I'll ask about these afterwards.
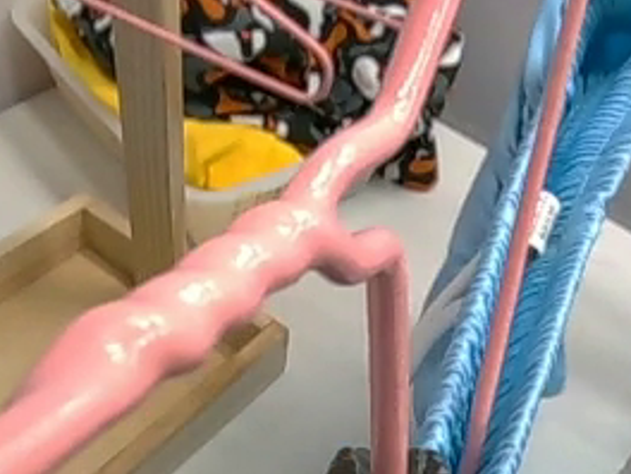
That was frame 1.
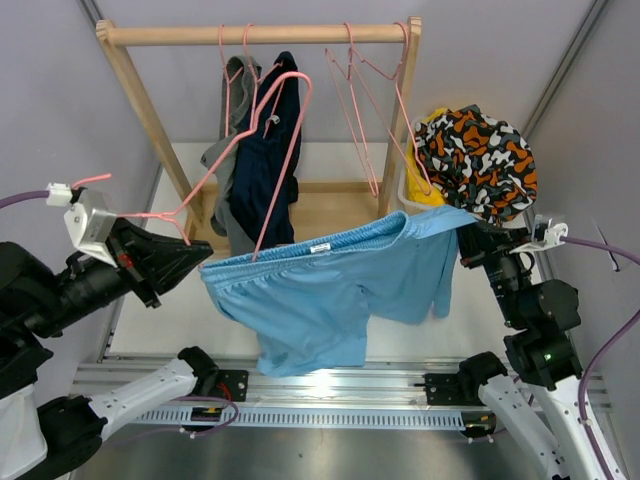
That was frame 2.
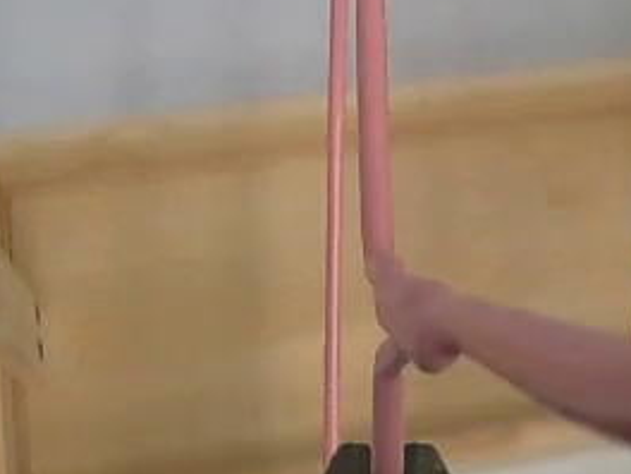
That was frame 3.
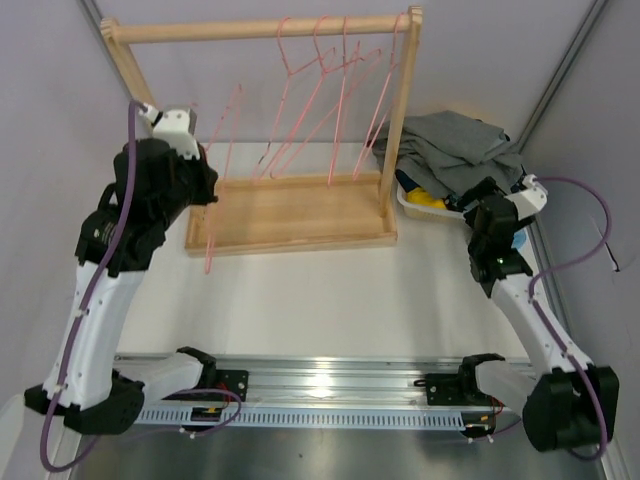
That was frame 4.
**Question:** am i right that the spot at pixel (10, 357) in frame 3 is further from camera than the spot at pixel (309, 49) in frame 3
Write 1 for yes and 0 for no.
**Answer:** 0

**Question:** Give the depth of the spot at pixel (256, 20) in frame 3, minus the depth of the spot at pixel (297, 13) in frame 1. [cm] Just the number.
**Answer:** -23.5

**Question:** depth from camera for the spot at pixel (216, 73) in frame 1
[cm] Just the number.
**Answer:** 82.8

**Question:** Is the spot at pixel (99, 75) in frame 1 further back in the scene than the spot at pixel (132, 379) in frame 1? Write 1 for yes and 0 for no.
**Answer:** 1

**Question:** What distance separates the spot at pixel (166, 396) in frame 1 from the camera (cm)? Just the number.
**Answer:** 75.0

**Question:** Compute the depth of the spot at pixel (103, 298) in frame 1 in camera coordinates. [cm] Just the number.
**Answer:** 81.7

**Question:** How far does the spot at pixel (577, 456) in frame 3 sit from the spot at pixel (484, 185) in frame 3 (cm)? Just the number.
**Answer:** 18.3

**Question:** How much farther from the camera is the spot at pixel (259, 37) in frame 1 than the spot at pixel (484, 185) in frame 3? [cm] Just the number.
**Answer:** 18.4

